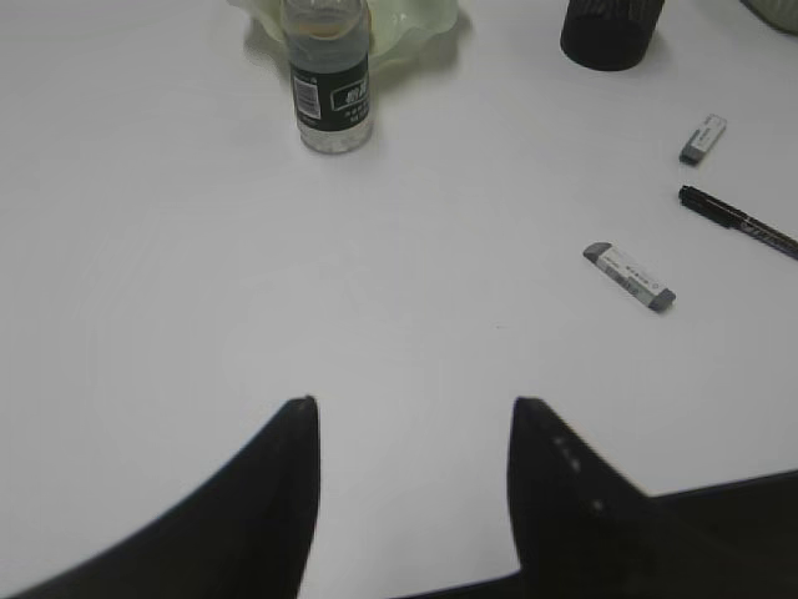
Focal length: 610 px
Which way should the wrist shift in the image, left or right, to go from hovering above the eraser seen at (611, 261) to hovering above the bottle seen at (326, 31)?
Left

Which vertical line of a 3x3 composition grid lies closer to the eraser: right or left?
Right

